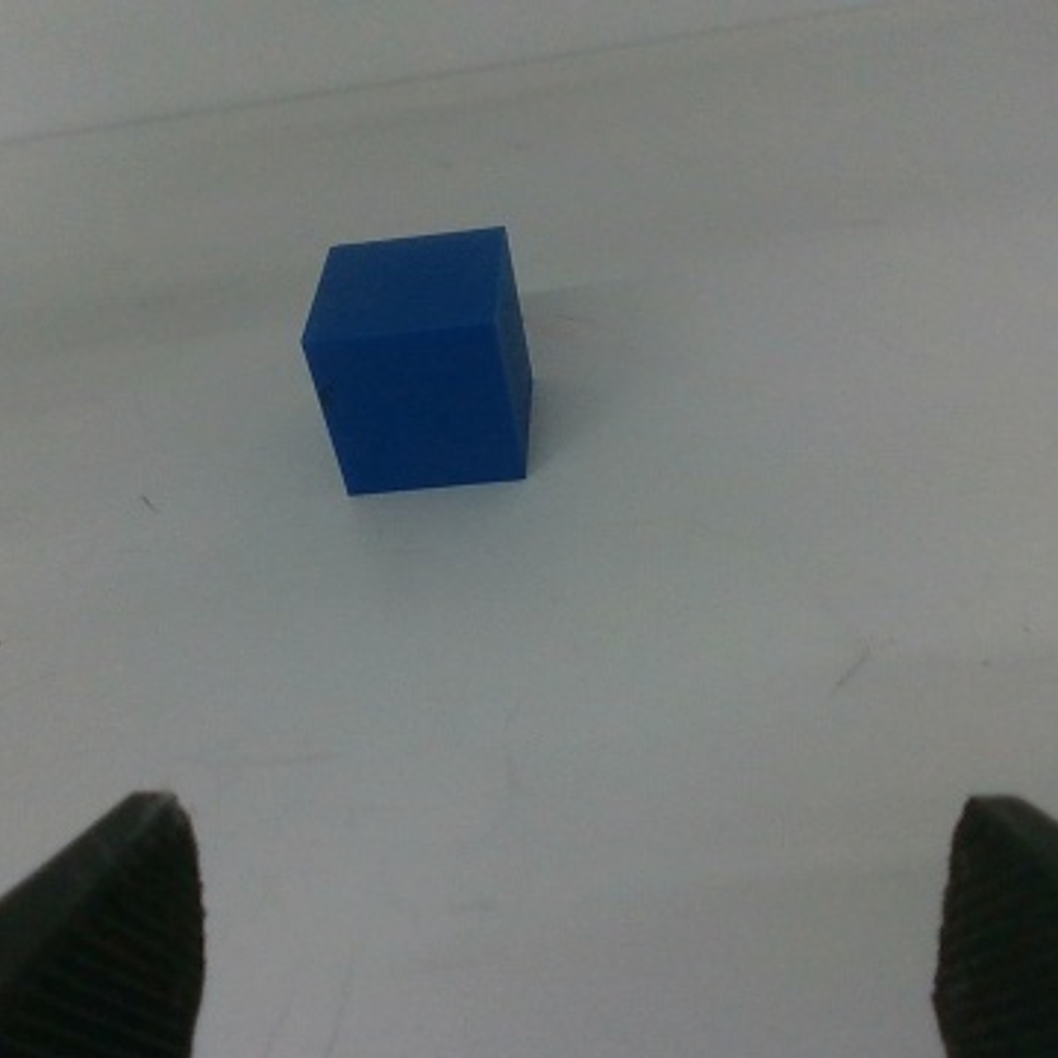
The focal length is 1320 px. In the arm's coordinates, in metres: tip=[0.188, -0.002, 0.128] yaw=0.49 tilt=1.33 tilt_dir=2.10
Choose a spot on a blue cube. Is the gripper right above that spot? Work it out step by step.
Blue cube: at (418, 362)
Going straight down, the gripper lands: below the image
Gap right in the image ~ -0.036 m
Gap up in the image ~ 0.223 m
Image right, in the arm's axes = (cos(yaw), sin(yaw)) = (cos(0.49), sin(0.49)) = (0.882, 0.471)
Image up, in the arm's axes = (-sin(yaw), cos(yaw)) = (-0.471, 0.882)
Move = gap right * image right + gap up * image up = -0.036 * (0.882, 0.471) + 0.223 * (-0.471, 0.882) = (-0.137, 0.180) m
Target = tip + move = (0.188, -0.002) + (-0.137, 0.180) = (0.051, 0.178) m
Length of the move = sqrt((-0.137)**2 + 0.180**2) = 0.226 m
Lined up (within 0.02 m)? 0.226 >= 0.02, so no
